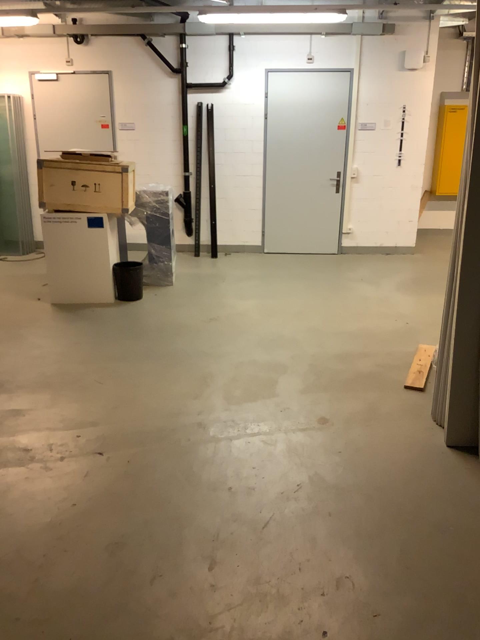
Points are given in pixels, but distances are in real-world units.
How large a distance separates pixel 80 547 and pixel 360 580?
3.66 ft

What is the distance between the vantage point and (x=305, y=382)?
3.60 m

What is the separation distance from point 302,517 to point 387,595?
1.60 ft

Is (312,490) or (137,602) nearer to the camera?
(137,602)

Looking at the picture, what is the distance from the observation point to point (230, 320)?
4773mm

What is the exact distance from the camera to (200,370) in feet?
12.4

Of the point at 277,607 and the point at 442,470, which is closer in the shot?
the point at 277,607

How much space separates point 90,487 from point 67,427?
1.95 ft

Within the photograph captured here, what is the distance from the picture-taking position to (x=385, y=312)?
499 centimetres

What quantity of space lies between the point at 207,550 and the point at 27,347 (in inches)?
102

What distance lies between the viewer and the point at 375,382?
3592mm

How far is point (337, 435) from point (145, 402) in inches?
46.9

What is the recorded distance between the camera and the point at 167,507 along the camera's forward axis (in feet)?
7.90

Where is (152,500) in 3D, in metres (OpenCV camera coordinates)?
(-0.40, 0.86, 2.45)

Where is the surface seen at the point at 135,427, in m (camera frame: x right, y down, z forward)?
(-0.59, 0.65, 3.05)

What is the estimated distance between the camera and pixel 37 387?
11.5 ft

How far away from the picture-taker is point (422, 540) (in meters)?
2.21

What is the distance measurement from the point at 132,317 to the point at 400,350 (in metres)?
2.33

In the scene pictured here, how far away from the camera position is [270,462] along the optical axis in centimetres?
274

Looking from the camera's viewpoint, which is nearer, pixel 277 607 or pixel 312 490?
pixel 277 607

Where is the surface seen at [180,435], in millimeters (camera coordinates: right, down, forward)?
(-329, 680, 2982)
